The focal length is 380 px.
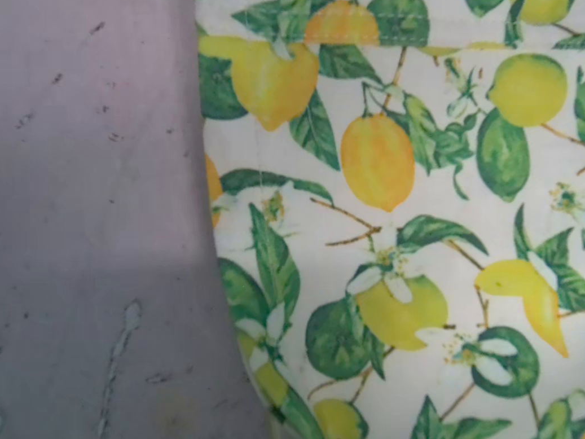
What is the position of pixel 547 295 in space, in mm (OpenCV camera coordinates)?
(75, 21, 105)

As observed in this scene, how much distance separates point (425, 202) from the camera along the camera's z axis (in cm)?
10.7

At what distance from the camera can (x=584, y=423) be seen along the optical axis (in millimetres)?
101

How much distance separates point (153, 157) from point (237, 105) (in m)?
0.03

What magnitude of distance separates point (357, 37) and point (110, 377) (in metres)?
0.11

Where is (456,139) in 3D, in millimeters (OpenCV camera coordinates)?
(49, -22, 109)

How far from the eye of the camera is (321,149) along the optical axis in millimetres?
108

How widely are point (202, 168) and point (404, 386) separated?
0.08 metres

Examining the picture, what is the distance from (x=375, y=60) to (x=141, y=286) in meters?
0.09

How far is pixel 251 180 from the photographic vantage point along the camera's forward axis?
4.17 inches

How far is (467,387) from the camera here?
10.1cm

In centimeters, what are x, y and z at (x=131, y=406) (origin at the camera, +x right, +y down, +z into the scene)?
(-4.2, 4.6, 10.1)

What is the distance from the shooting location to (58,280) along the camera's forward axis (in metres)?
0.10

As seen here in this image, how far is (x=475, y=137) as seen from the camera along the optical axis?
10.9 cm

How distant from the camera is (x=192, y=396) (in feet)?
0.34

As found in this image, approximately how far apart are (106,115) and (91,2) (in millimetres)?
30

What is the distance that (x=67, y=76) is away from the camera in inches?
4.32

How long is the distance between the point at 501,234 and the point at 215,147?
0.09 meters
